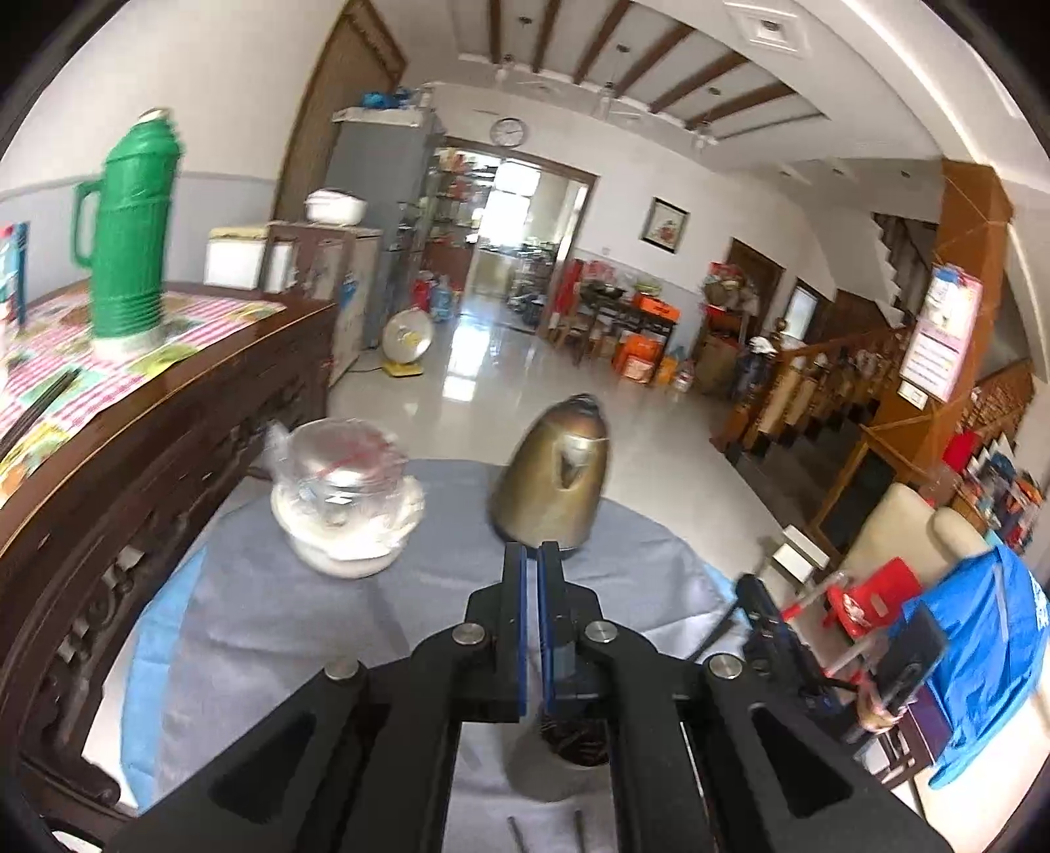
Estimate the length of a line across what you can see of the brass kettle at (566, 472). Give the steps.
True size: about 13.5 cm
Endpoints: (513, 454), (602, 485)
Apparent size = sqrt((602 - 513)^2 + (485 - 454)^2) = 94 px
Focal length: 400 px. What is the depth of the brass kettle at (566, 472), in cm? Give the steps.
Depth = focal length * true size / apparent size = 400 * 13.5 / 94 = 57.4 cm
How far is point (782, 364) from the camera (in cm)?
260.0
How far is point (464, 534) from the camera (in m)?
0.58
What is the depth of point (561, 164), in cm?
355.0
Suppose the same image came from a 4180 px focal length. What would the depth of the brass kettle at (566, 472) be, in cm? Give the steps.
Depth = focal length * true size / apparent size = 4180 * 13.5 / 94 = 600.3 cm
